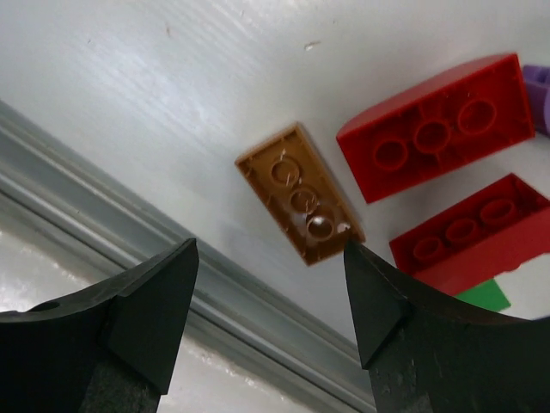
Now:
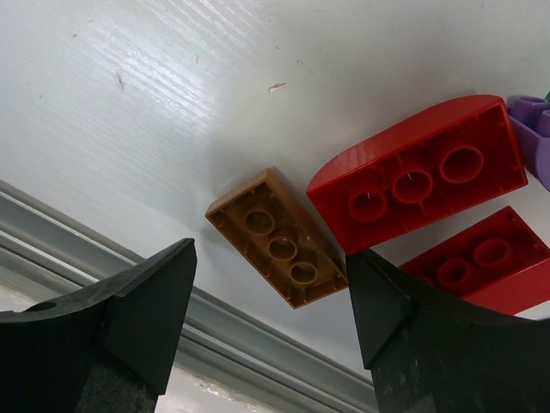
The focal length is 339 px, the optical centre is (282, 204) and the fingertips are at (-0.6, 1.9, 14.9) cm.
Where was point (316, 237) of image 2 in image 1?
[336, 190]
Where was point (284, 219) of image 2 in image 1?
[308, 170]
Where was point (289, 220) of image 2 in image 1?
[313, 172]
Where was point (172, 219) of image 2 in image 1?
[199, 169]
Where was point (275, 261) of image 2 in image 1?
[295, 214]
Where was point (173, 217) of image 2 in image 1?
[201, 166]
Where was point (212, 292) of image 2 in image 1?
[226, 252]
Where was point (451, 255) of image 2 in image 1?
[460, 216]
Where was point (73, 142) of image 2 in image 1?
[113, 88]
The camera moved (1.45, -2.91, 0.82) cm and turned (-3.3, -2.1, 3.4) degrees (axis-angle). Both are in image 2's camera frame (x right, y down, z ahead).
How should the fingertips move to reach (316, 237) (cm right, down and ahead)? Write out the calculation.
Same point in image 1: (336, 190)
Lens distortion: small
Without the rotation = (336, 190) rotated by (3.3, 2.1, -3.4) degrees = (348, 167)
Parallax in y = 167 - 237 = -70 px
Pixels from centre = 167 - 204 = -37 px
Depth = (focal length · move down - pixels from centre · move ahead) / parallax = (339 · (-2.91) - (-37) · 0.82) / (-70) = (-986.49 - (-30.34)) / (-70) = -956.15 / (-70) = 13.7 cm
Right of the camera = (x - centre x) · depth / focal length = (316 - 282) · 13.7 / 339 = 1.4 cm
Down from the camera = (y - centre y) · depth / focal length = (237 - 204) · 13.7 / 339 = 1.3 cm
Offset = (right, down, depth) - fingertips = (1.4, 1.3, 13.7) - (-0.6, 1.9, 14.9) = (2.0, -0.6, -1.2) cm
Is that point where the fingertips would close? maybe
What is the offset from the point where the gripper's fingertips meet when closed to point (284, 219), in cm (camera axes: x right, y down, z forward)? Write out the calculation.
Same point in image 1: (308, 170)
Lens distortion: small
Without the rotation = (308, 170) rotated by (3.3, 2.1, -3.4) degrees = (318, 148)
Parallax in y = 148 - 219 = -71 px
Pixels from centre = 148 - 204 = -56 px
Depth = (focal length · move down - pixels from centre · move ahead) / parallax = (339 · (-2.91) - (-56) · 0.82) / (-71) = (-986.49 - (-45.92)) / (-71) = -940.57 / (-71) = 13.2 cm
Right of the camera = (x - centre x) · depth / focal length = (284 - 282) · 13.2 / 339 = 0.1 cm
Down from the camera = (y - centre y) · depth / focal length = (219 - 204) · 13.2 / 339 = 0.6 cm
Offset = (right, down, depth) - fingertips = (0.1, 0.6, 13.2) - (-0.6, 1.9, 14.9) = (0.7, -1.3, -1.7) cm
Is that point where the fingertips would close? no
